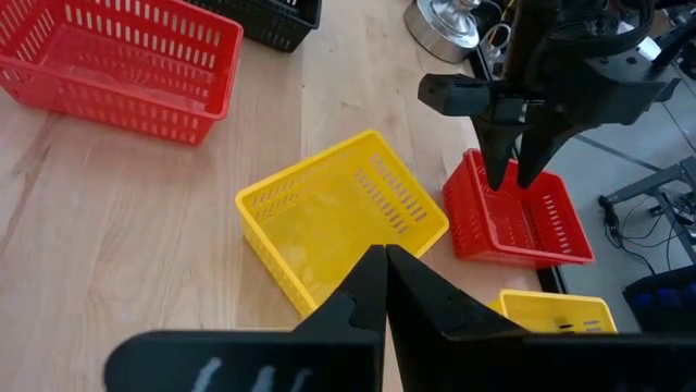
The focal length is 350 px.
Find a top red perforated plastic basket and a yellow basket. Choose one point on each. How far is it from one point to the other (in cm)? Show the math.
Top red perforated plastic basket: at (516, 227), depth ≈ 43.1 cm
Yellow basket: at (346, 201), depth ≈ 34.3 cm
Difference across the image ≈ 20.9 cm
Depth difference = 43.1 − 34.3 = 8.8 cm
Straight-line distance = √(difference across the image² + depth difference²) = √(20.9² + 8.8²) = 22.7 cm
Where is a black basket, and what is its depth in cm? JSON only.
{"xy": [278, 22], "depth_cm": 36.0}
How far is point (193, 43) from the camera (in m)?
0.314
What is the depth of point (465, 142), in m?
0.487
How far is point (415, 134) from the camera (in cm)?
44.3
